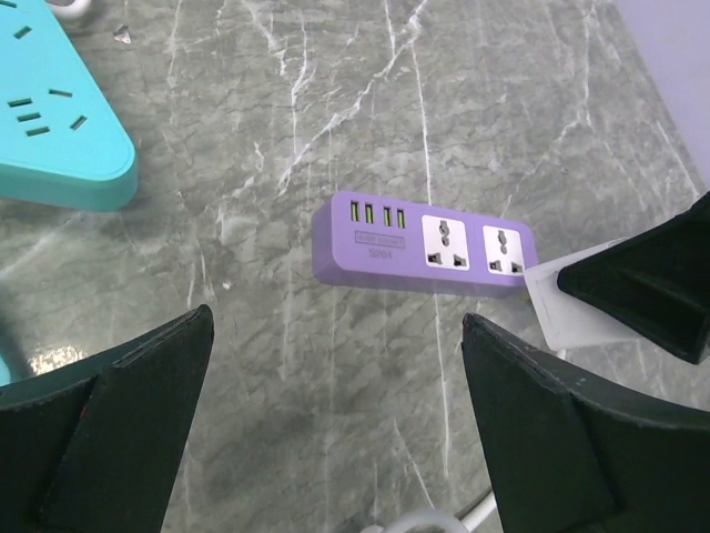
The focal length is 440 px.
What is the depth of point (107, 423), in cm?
8.6
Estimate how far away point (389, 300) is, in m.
0.28
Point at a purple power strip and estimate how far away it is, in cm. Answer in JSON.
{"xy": [373, 241], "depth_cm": 25.2}
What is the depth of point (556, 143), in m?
0.41
